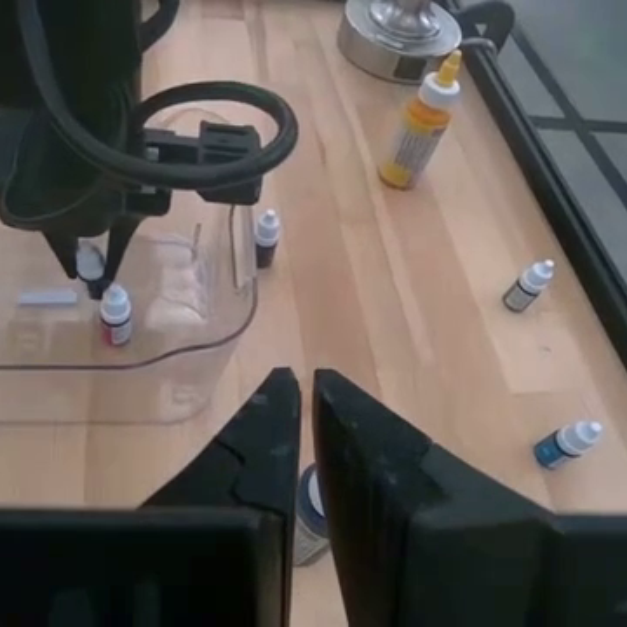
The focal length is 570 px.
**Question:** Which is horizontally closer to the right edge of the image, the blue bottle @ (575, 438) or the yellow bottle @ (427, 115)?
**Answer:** the blue bottle

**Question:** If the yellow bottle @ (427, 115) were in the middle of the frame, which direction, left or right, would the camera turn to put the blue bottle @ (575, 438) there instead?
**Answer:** right

